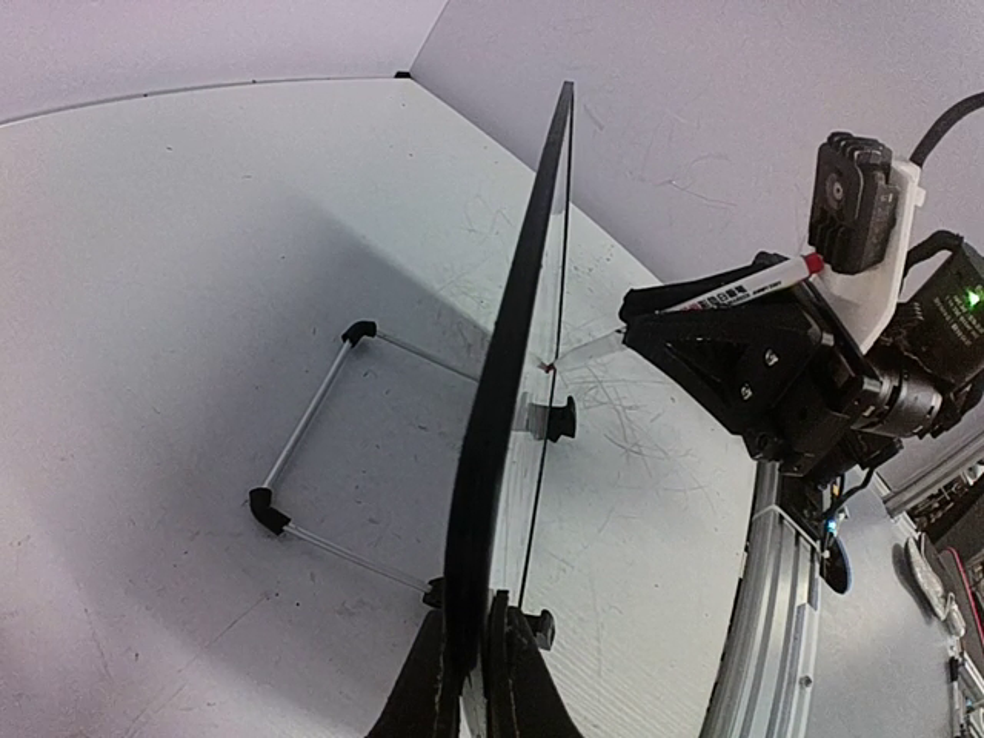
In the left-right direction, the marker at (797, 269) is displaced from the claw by 13.0 cm right.
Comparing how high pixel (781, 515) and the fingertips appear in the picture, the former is higher.
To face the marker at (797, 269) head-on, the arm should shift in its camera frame up.
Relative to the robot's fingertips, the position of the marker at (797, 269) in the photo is higher.
